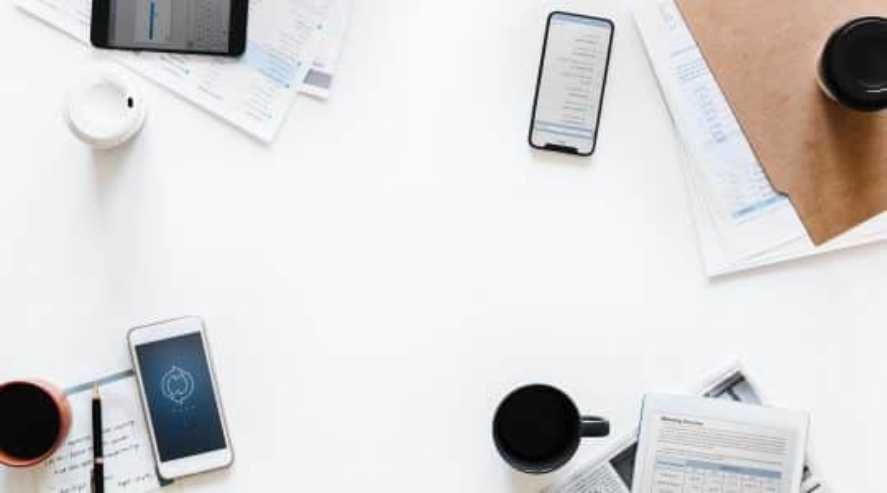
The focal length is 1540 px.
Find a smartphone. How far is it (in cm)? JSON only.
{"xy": [179, 396], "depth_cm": 158.0}
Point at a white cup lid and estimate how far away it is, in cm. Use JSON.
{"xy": [104, 107], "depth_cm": 156.3}
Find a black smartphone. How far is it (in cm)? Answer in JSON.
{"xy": [570, 82], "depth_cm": 157.5}
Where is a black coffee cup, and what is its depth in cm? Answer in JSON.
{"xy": [541, 429], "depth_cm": 153.5}
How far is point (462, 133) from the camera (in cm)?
158.2
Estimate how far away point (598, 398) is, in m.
1.57
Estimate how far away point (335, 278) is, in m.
1.58
